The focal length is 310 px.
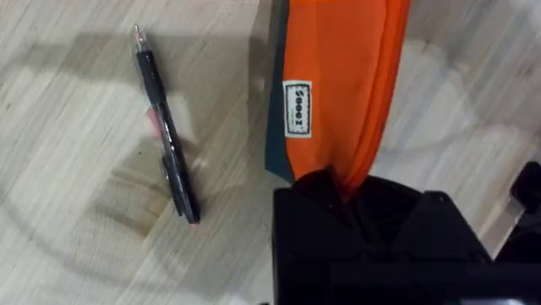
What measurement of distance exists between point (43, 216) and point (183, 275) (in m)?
0.109

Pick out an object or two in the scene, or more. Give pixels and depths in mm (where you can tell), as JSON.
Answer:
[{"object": "black pen", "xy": [165, 135], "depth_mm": 221}, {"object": "white label", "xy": [297, 120]}]

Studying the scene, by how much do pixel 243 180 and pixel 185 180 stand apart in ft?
0.155

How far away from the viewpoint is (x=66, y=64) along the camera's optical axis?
202 millimetres

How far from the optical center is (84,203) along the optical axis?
0.219 meters

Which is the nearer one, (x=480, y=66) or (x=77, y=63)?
(x=77, y=63)

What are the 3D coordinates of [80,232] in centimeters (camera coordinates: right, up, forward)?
(-13.4, -5.5, 22.1)

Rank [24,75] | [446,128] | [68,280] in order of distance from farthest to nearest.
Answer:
[446,128] > [68,280] > [24,75]

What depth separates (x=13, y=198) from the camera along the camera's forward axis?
205mm

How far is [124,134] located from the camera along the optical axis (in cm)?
21.9

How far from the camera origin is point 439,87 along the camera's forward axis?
0.297m

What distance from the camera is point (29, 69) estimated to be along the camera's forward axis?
196 mm

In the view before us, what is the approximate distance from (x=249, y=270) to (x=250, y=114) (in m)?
0.134

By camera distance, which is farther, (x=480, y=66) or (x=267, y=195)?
(x=480, y=66)

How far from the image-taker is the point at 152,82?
211mm

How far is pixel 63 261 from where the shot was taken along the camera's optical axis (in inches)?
8.70

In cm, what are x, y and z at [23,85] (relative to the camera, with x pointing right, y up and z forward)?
(-15.6, 4.5, 19.6)

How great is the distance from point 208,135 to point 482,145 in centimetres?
28.8
